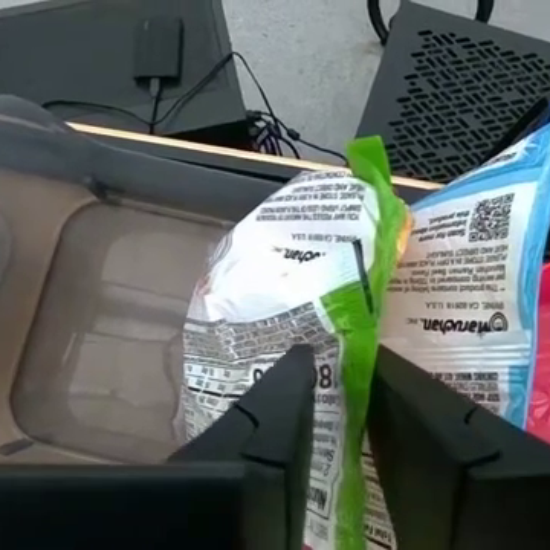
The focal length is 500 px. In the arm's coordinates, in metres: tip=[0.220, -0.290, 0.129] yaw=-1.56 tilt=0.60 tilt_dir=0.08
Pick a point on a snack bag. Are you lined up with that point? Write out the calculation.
Snack bag: pixel (263, 291)
Where the gripper would land if it went straight down: (335, 362)
Error right in the picture ≈ -0.018 m
Error up in the picture ≈ 0.018 m
Picture right, in the arm's axes = (cos(yaw), sin(yaw)) = (cos(-1.56), sin(-1.56)) = (0.011, -1.000)
Picture up, in the arm's axes = (-sin(yaw), cos(yaw)) = (1.000, 0.011)
Move = error right * picture right + error up * picture up = -0.018 * (0.011, -1.000) + 0.018 * (1.000, 0.011) = (0.018, 0.018) m
Target = tip + move = (0.220, -0.290) + (0.018, 0.018) = (0.238, -0.272) m
Length of the move = sqrt(0.018^2 + 0.018^2) = 0.025 m
Lined up (within 0.02 m)? 0.025 >= 0.02, so no
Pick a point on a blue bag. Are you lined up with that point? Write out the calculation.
Blue bag: pixel (485, 260)
Where the gripper would land if it went straight down: (335, 362)
Error right in the picture ≈ 0.036 m
Error up in the picture ≈ 0.025 m
Picture right, in the arm's axes = (cos(yaw), sin(yaw)) = (cos(-1.56), sin(-1.56)) = (0.011, -1.000)
Picture up, in the arm's axes = (-sin(yaw), cos(yaw)) = (1.000, 0.011)
Move = error right * picture right + error up * picture up = 0.036 * (0.011, -1.000) + 0.025 * (1.000, 0.011) = (0.025, -0.036) m
Target = tip + move = (0.220, -0.290) + (0.025, -0.036) = (0.245, -0.326) m
Length of the move = sqrt(0.025^2 + (-0.036)^2) = 0.044 m
Lined up (within 0.02 m)? 0.044 >= 0.02, so no
